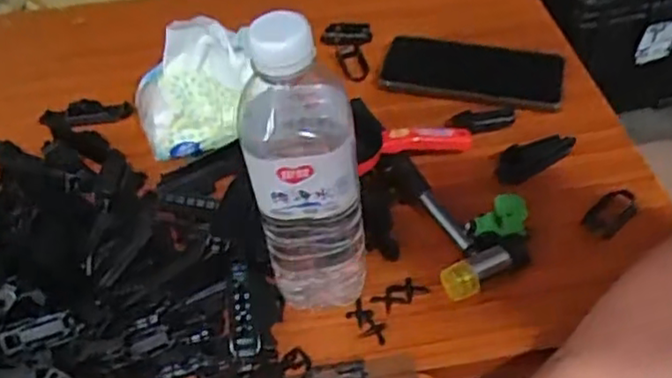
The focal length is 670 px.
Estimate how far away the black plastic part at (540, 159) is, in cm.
54.0
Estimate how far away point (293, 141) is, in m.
0.373
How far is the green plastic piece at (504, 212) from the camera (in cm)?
48.3
